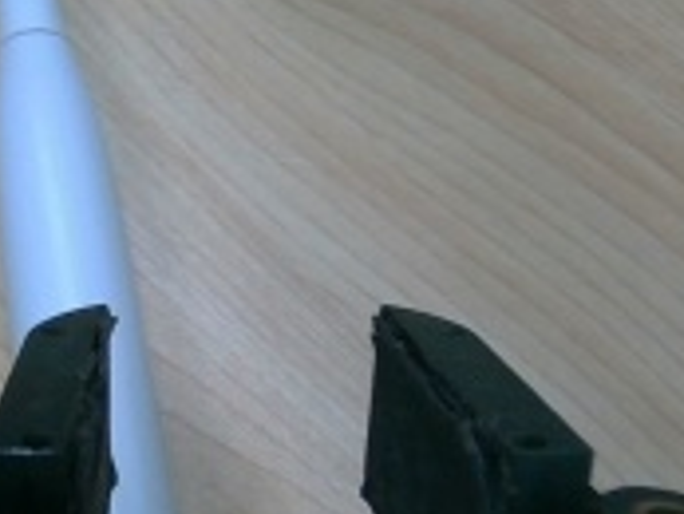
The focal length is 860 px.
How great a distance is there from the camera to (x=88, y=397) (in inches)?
3.18

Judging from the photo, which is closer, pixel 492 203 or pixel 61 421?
pixel 61 421

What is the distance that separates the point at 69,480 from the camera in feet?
0.229

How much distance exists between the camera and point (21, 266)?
15.7 cm

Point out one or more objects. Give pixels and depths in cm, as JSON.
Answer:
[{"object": "toothbrush", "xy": [53, 183], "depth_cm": 16.1}]

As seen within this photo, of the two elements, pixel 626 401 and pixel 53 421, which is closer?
pixel 53 421

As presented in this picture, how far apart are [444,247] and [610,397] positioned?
0.044 metres

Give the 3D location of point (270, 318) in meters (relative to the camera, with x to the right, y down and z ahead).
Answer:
(-0.015, 0.013, 0.177)

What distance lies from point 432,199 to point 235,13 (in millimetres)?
63

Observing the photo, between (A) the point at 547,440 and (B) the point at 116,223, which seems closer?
(A) the point at 547,440

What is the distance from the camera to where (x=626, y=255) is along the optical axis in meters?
0.197

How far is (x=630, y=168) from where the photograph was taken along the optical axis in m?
0.204

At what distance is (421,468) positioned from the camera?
8.8 cm

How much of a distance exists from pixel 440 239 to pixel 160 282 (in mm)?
60

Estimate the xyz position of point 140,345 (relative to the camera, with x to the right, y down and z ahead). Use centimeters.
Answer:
(-3.9, 1.7, 16.2)

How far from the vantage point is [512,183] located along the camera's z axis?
19.8cm

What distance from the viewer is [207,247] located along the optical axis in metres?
0.180

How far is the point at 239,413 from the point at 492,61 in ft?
0.328
